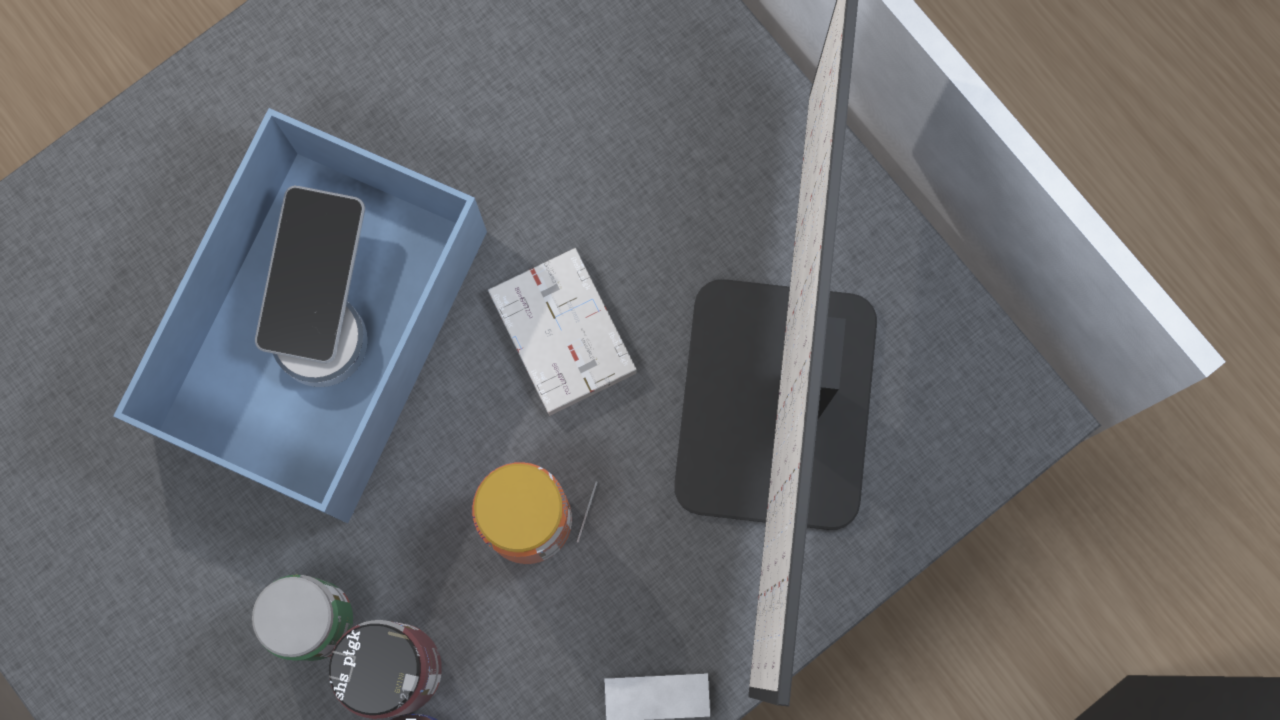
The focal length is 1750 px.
From the viewpoint of this photo, the monitor near (x=751, y=378) is 1.6 m away.
distance from the monitor near (x=751, y=378) to the box near (x=562, y=331) is roughly 0.2 m
The range from the camera to the phone near (x=310, y=274) is 1.6 m.
The camera sees the box near (x=562, y=331) at a depth of 1.6 m.
Along the camera's viewing axis, pixel (x=314, y=505) is 1.5 m out.
The distance between the lens and the jar near (x=522, y=513) is 1.5 m.
The depth at pixel (x=455, y=265) is 1.6 m.
